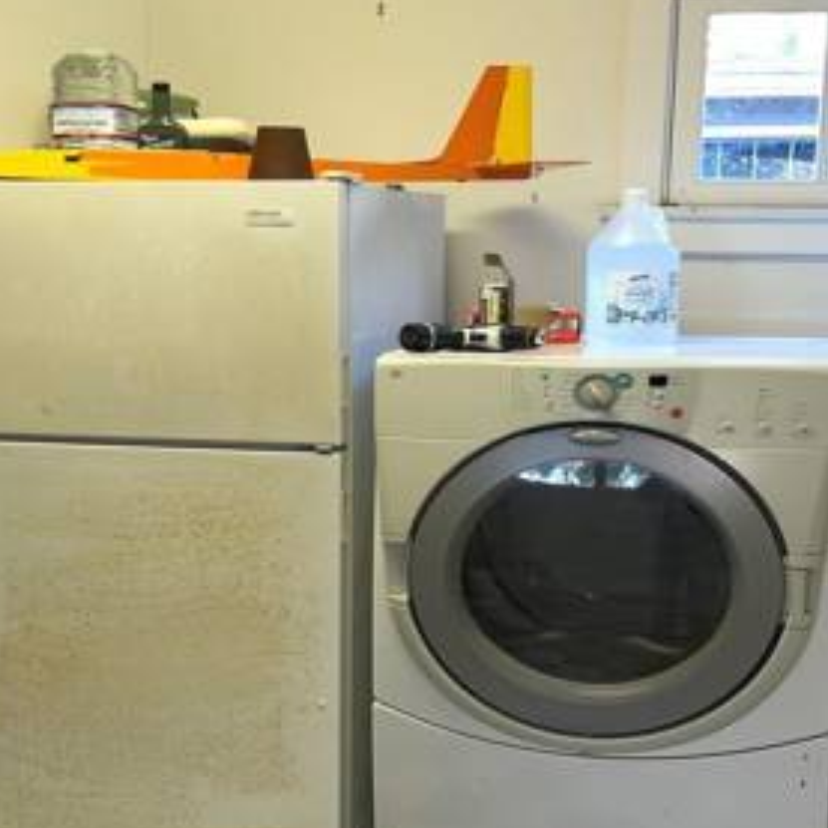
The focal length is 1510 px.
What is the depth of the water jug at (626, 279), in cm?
233.0
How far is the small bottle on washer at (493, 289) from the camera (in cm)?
232.4
